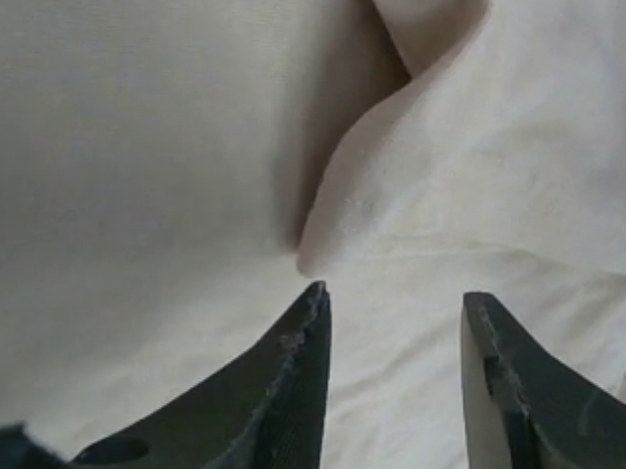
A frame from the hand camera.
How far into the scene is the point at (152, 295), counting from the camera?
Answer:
around 14.9 cm
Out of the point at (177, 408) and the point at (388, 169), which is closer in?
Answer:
the point at (177, 408)
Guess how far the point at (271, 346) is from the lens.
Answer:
around 11.1 cm
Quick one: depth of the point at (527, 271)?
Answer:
around 24.7 cm
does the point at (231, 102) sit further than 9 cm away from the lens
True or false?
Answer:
true
